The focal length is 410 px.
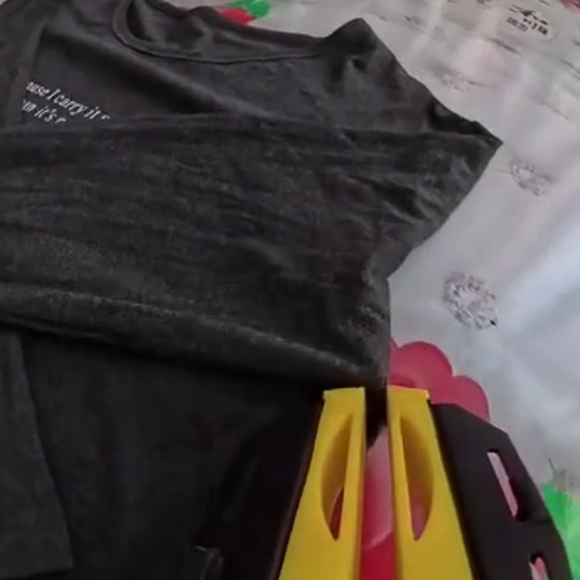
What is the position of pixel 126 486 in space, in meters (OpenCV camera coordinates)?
(-0.073, 0.079, 0.158)

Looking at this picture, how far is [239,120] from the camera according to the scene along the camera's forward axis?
0.909 ft

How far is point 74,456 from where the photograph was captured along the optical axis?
0.163 meters

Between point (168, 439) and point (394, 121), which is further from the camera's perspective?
point (394, 121)

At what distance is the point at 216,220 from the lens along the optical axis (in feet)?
0.771

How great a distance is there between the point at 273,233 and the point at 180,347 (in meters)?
0.082

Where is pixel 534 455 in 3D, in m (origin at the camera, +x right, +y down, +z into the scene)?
(0.129, 0.082, 0.180)

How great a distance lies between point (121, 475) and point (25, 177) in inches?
7.94

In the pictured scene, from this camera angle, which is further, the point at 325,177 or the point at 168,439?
the point at 325,177

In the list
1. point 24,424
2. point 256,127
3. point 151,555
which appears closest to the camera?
point 151,555

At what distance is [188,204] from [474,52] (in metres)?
0.371

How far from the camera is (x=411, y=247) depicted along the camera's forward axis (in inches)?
9.14

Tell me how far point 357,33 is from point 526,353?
0.307 metres

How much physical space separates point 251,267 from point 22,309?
4.68 inches

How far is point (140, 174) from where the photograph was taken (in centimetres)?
25.2

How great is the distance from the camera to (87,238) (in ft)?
0.735

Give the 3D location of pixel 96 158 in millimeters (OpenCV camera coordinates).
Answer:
(-125, -89, 258)

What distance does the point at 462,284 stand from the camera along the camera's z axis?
0.233 metres

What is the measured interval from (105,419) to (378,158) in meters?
0.220

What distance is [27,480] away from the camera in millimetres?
154

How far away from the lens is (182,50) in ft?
1.088

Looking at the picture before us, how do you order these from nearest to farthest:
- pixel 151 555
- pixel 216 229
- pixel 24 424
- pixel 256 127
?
pixel 151 555 < pixel 24 424 < pixel 216 229 < pixel 256 127

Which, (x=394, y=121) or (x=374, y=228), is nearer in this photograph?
(x=374, y=228)
